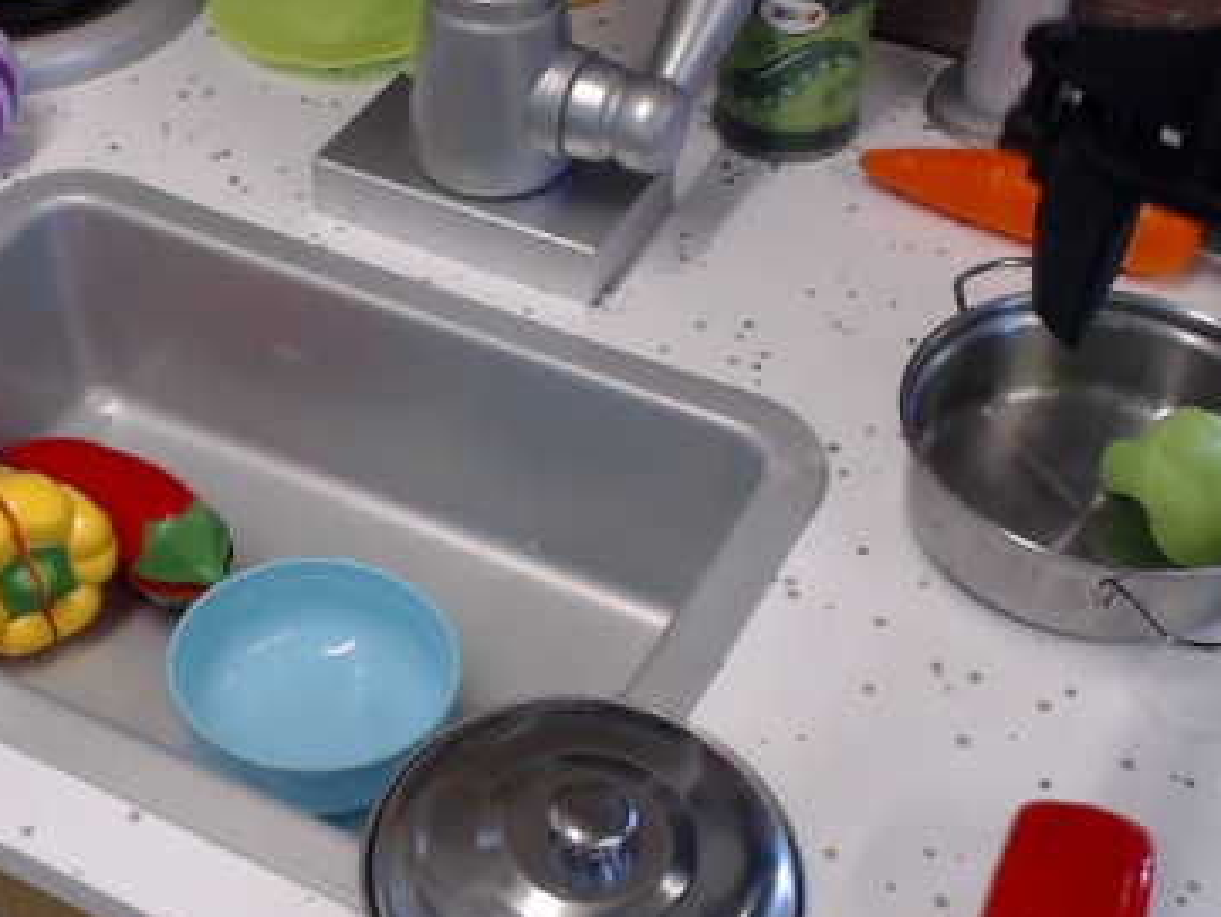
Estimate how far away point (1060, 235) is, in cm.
42.9
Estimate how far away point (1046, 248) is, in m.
0.43
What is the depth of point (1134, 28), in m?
0.41
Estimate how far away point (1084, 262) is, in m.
0.43
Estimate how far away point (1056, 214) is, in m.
0.43
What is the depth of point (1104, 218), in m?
0.42
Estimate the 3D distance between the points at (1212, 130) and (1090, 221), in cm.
3.4
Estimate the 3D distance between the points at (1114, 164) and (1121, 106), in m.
0.01
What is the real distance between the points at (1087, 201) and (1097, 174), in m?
0.007
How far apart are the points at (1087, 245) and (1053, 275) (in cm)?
1.3
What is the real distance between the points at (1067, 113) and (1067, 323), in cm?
4.7
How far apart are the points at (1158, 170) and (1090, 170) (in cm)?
1.5
